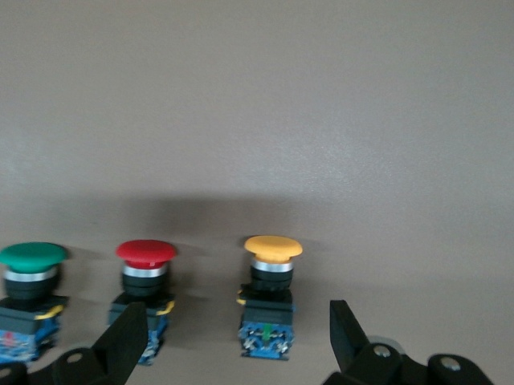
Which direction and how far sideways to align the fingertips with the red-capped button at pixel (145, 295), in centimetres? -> Best guess: 6.6 centimetres to the left.
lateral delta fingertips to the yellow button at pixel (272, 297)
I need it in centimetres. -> About 2.1 centimetres to the right.
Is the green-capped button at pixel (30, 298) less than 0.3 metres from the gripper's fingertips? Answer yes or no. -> yes
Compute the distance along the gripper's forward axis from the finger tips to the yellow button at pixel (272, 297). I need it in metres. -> 0.044 metres forward.
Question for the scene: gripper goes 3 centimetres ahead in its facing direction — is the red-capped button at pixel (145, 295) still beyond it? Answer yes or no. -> yes
